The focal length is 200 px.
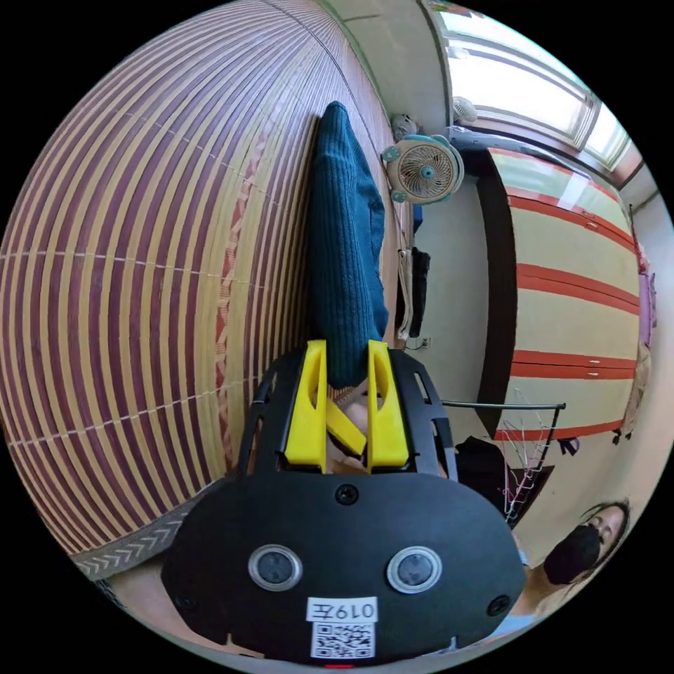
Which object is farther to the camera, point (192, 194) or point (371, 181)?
point (371, 181)

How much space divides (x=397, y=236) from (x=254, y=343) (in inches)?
42.90

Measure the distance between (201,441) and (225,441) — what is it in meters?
0.03

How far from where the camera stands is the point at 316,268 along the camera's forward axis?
7.77 inches

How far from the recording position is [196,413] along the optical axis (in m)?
0.12

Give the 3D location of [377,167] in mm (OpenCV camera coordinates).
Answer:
(136, -667, 570)

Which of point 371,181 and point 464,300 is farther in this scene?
point 464,300

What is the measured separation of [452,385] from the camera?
1837 millimetres

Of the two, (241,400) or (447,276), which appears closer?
(241,400)

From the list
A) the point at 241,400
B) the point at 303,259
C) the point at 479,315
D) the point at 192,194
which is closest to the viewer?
the point at 192,194

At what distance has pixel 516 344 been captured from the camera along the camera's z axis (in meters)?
1.07

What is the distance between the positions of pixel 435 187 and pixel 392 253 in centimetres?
46.3

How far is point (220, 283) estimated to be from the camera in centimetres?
13.3

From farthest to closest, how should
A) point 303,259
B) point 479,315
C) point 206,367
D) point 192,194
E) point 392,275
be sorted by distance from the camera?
1. point 479,315
2. point 392,275
3. point 303,259
4. point 206,367
5. point 192,194

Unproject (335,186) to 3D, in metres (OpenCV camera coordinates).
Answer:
(-0.008, -0.184, 0.190)

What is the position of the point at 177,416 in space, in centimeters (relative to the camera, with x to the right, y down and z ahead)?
(-11.8, 5.4, 10.6)

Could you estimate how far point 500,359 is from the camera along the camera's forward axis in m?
1.30

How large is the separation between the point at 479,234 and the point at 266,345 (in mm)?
2316

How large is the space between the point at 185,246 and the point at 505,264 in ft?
6.21

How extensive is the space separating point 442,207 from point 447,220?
0.17 metres

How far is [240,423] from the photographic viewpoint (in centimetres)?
17.0

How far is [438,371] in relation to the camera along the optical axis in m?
1.90

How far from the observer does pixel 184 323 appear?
0.11 metres
